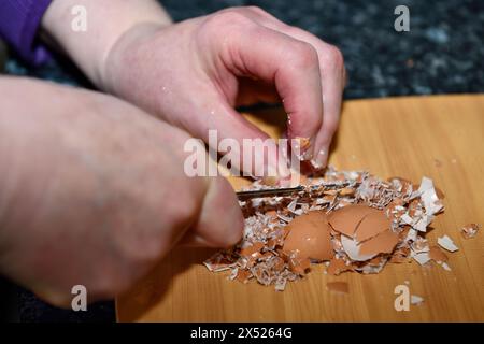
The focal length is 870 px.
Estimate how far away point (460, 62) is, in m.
0.801
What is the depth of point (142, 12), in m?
0.698
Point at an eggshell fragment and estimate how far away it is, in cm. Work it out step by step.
Location: (310, 237)
Opposite edges: (299, 216), (322, 259)
Size in the image = sqrt((322 - 299)^2 + (259 - 216)^2) = 49 px
Physical size ≈ 3.2 cm
Distance from the camera = focal length * physical size / size in the image = 870 * 3.2 / 49 = 56.8 cm
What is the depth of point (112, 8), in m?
0.695
